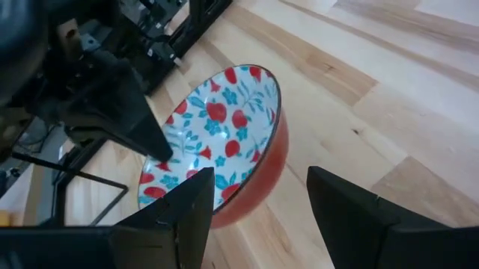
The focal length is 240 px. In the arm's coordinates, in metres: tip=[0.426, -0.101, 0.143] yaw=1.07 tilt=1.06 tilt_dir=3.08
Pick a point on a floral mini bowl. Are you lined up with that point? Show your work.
Floral mini bowl: at (225, 128)
Where the gripper would land if lowered straight down: (357, 230)
Offset right in the picture ~ -0.053 m
Offset up in the picture ~ 0.067 m
Picture right, in the arm's axes = (cos(yaw), sin(yaw)) = (cos(1.07), sin(1.07)) = (0.480, 0.877)
Picture up, in the arm's axes = (-sin(yaw), cos(yaw)) = (-0.877, 0.480)
Move = offset right * picture right + offset up * picture up = -0.053 * (0.480, 0.877) + 0.067 * (-0.877, 0.480) = (-0.084, -0.014) m
New position = tip + move = (0.426, -0.101) + (-0.084, -0.014) = (0.342, -0.115) m
Distance to move = sqrt((-0.084)**2 + (-0.014)**2) = 0.085 m
Lined up (within 0.02 m)? 0.085 >= 0.02, so no
